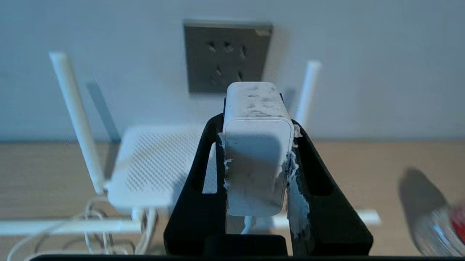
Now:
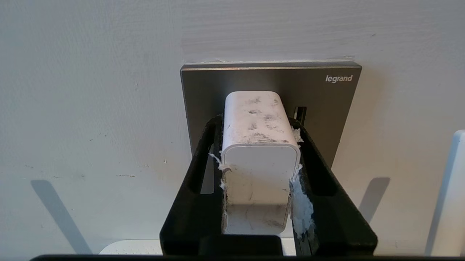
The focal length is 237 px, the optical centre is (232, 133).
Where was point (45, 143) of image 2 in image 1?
[99, 62]
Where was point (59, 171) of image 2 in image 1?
[105, 79]
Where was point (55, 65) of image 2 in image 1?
[112, 17]
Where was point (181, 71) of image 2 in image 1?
[184, 26]
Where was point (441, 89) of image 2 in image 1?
[313, 38]
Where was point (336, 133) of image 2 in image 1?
[262, 59]
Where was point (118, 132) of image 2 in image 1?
[144, 56]
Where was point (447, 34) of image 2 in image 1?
[312, 11]
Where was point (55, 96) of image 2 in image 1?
[109, 35]
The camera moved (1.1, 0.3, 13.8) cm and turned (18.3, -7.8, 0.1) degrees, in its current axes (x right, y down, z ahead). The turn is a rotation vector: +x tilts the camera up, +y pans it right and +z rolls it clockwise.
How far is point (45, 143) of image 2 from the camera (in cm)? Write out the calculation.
In image 1: (99, 62)
Lens distortion: small
Corrected for the turn = (99, 62) rotated by (-18.3, 7.8, -0.1) degrees = (143, 142)
Disparity in x = 143 − 45 = 98 px
Pixels from centre = 143 − 232 = -89 px
Depth = (focal length × move right − pixels from centre × move ahead) / disparity = (237 × 1.1 − (-89) × 13.8) / 98 = (260.7 − (-1228.2)) / 98 = 1488.9 / 98 = 15.2 cm
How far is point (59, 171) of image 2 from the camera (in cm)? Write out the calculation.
In image 1: (105, 79)
Lens distortion: small
Corrected for the turn = (105, 79) rotated by (-18.3, 7.8, -0.1) degrees = (146, 157)
Disparity in x = 146 − 59 = 87 px
Pixels from centre = 146 − 232 = -86 px
Depth = (focal length × move right − pixels from centre × move ahead) / disparity = (237 × 1.1 − (-86) × 13.8) / 87 = (260.7 − (-1186.8)) / 87 = 1447.5 / 87 = 16.6 cm
